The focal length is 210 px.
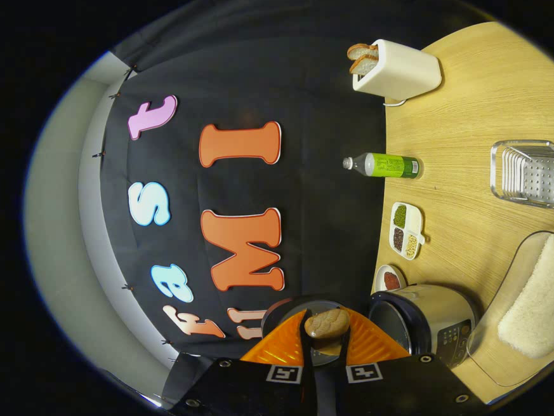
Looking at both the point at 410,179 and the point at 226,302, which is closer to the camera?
the point at 410,179

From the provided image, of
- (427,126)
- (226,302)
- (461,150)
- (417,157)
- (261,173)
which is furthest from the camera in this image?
(226,302)

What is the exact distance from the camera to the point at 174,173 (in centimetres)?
73.8

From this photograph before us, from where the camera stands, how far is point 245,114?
67.3 centimetres

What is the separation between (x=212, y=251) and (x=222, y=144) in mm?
464

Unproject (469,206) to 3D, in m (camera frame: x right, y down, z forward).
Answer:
(0.359, -0.010, 0.253)

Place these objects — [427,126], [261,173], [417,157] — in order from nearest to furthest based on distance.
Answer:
[427,126], [417,157], [261,173]

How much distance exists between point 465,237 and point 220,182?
75.8 cm

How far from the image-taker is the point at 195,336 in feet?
2.963

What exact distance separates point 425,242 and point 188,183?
32.46 inches

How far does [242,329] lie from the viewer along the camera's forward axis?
863mm

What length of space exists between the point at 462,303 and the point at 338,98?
788 mm

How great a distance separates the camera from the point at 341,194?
699 millimetres

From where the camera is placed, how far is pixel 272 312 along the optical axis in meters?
0.351

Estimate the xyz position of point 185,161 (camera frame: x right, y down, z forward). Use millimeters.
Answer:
(-369, -206, 726)

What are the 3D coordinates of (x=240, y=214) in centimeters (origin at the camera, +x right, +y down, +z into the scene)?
(-13.6, 2.5, 73.8)

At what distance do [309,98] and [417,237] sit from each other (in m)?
0.640

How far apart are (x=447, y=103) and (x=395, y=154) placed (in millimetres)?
310

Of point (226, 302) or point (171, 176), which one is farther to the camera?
point (226, 302)

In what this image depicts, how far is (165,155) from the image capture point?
0.727 m

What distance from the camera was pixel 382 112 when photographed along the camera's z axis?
24.58 inches

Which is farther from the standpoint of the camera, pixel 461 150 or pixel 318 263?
pixel 318 263

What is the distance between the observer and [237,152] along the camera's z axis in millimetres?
705
